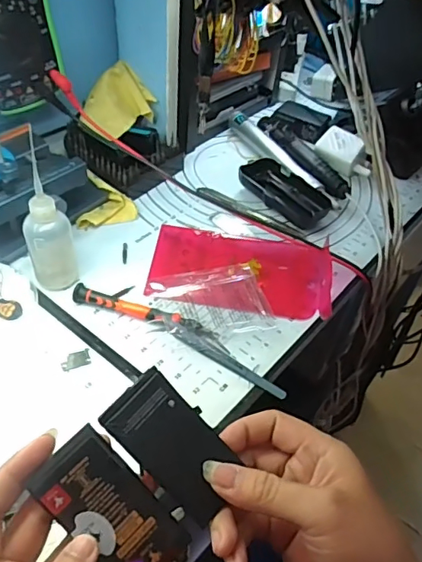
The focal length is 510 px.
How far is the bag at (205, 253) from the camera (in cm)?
48.7
